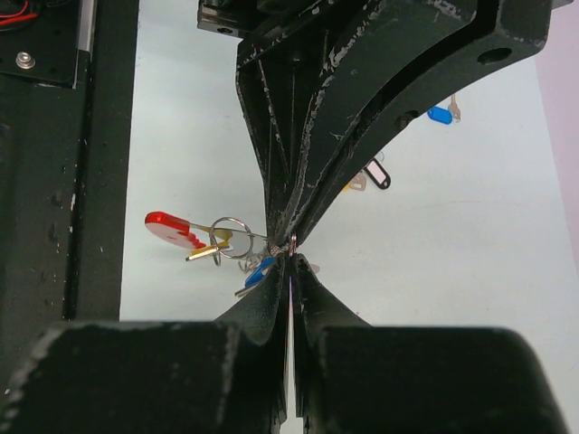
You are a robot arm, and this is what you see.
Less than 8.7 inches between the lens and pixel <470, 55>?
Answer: yes
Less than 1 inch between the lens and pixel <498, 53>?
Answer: no
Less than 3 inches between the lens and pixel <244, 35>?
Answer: no
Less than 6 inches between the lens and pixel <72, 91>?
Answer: no
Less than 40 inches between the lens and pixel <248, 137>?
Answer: yes
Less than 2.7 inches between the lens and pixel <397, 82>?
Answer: no
